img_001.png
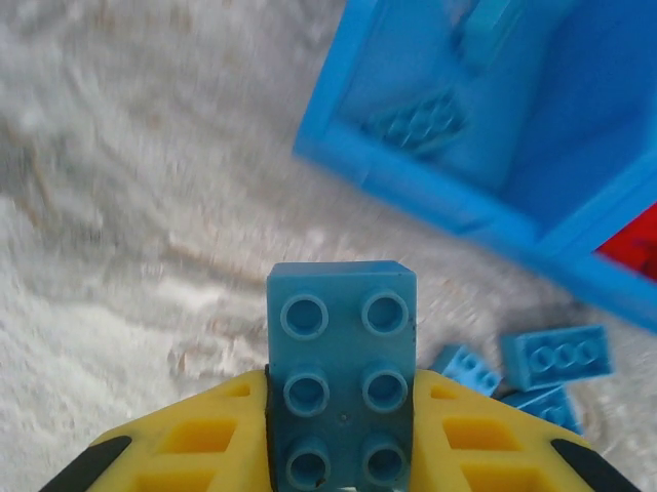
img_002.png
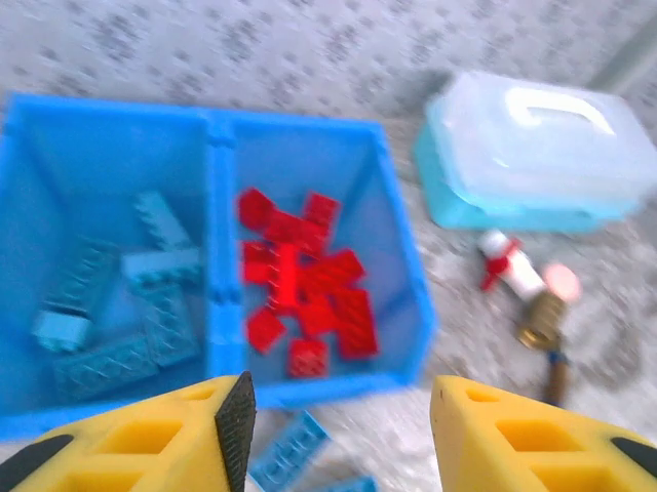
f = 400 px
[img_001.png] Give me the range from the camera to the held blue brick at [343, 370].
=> I'd say 8.6 cm.
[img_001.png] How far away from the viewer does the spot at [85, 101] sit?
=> Maybe 23.7 cm.
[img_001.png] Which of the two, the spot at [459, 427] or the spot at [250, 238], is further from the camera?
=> It's the spot at [250, 238].
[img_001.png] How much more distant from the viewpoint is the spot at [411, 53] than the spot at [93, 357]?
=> 7.1 cm, approximately.
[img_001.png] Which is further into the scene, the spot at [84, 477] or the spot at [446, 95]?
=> That's the spot at [446, 95].
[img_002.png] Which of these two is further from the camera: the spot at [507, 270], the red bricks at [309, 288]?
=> The spot at [507, 270].
